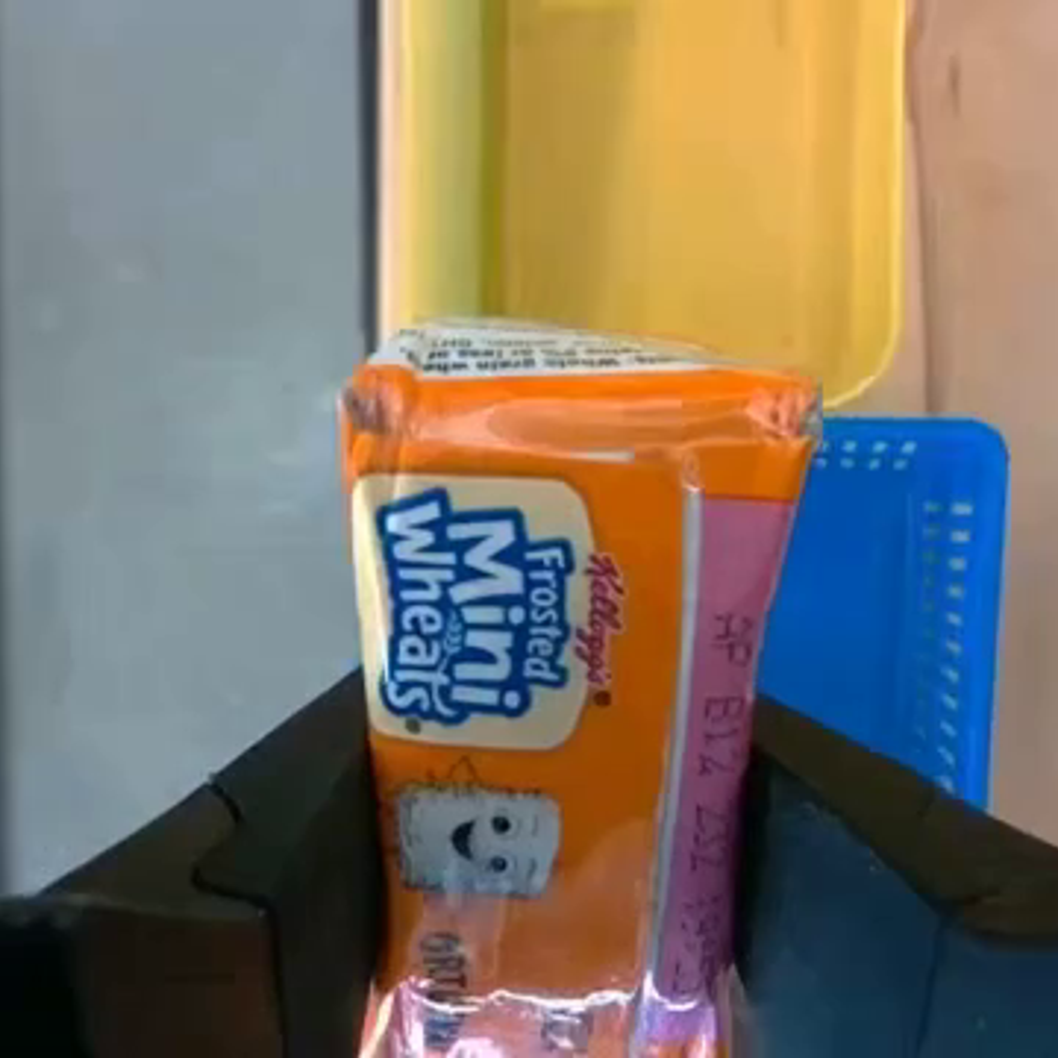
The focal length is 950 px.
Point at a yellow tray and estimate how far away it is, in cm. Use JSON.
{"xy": [645, 145], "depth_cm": 30.1}
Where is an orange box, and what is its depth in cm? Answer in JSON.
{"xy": [574, 465], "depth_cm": 7.6}
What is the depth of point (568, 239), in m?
0.311
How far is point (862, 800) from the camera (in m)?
0.072
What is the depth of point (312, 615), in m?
1.269
